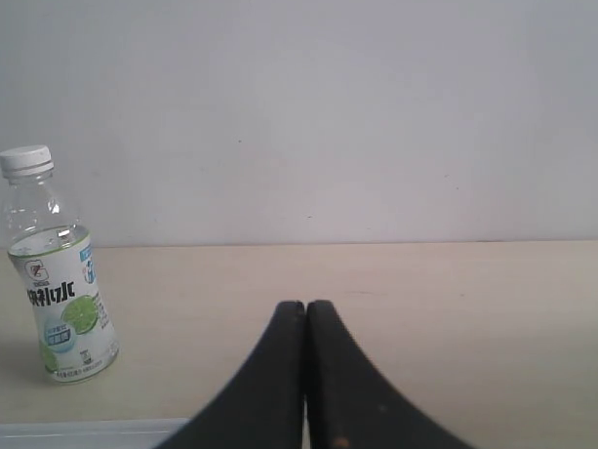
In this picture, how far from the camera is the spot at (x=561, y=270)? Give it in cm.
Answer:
About 61.0 cm.
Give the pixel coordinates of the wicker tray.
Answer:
Can't see any wicker tray.
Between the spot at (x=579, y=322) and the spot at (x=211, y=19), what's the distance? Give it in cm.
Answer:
About 56.4 cm.
